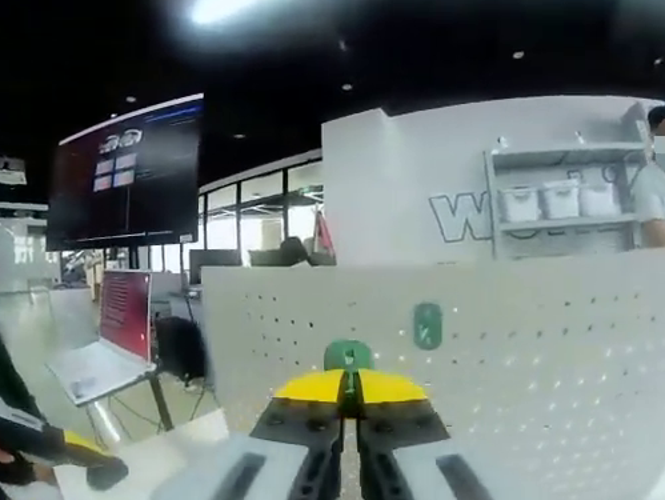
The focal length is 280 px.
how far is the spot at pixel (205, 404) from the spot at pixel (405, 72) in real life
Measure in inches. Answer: Around 132.4in, point to point.
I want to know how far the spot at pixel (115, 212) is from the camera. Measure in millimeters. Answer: About 538mm.
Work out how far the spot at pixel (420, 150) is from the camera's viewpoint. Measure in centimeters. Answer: Approximately 267.2cm.
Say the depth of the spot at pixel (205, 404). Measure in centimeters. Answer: Its depth is about 187.0cm.
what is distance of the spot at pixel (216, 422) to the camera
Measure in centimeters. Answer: 53.4cm or so.
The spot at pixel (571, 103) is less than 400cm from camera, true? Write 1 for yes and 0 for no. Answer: 1
